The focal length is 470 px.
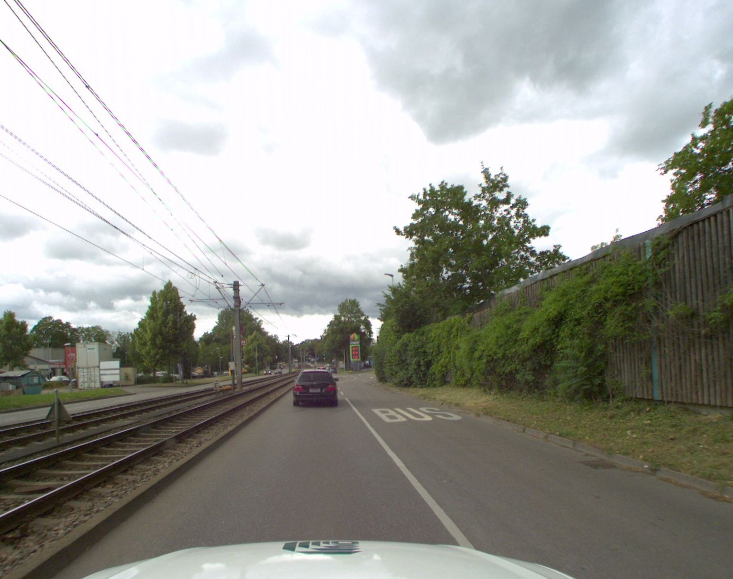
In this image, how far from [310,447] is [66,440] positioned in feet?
17.6

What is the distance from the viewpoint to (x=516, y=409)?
12.4 metres

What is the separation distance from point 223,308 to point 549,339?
24.3 meters

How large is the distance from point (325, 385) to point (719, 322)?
38.9ft

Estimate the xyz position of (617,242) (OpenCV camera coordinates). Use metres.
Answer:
(5.27, -0.89, 10.89)

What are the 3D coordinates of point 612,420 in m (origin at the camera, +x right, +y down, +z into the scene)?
(4.57, 2.48, 9.05)

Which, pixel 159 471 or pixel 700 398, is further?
pixel 700 398

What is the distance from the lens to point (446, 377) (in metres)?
23.5

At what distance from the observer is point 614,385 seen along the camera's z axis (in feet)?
33.3

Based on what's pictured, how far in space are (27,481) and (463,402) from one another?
13.1 metres

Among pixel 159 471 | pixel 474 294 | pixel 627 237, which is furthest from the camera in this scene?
pixel 474 294

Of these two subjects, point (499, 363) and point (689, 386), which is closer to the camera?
point (689, 386)

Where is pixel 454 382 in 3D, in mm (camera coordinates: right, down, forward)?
(3907, 4222, 21491)

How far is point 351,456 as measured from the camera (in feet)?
25.0

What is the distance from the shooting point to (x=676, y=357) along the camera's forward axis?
8.74 metres

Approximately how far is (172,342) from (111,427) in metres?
43.0

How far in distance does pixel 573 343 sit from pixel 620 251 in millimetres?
2060

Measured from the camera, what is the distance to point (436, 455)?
25.3 feet

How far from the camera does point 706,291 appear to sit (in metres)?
8.11

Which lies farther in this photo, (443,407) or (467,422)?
(443,407)

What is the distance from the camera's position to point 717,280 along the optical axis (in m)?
8.04

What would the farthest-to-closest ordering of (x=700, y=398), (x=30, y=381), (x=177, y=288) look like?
(x=177, y=288) > (x=30, y=381) > (x=700, y=398)

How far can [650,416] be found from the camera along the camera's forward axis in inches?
340
